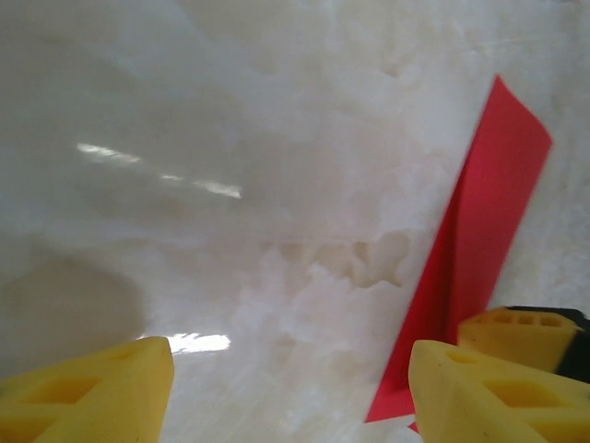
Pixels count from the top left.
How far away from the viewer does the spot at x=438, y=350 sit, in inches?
3.2 in
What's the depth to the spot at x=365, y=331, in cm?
16.9 cm
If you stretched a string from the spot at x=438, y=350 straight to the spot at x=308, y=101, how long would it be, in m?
0.081 m
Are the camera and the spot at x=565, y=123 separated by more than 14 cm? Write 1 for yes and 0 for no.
1
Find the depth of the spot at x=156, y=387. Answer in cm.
8.4 cm
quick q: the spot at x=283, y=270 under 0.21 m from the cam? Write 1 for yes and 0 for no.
1
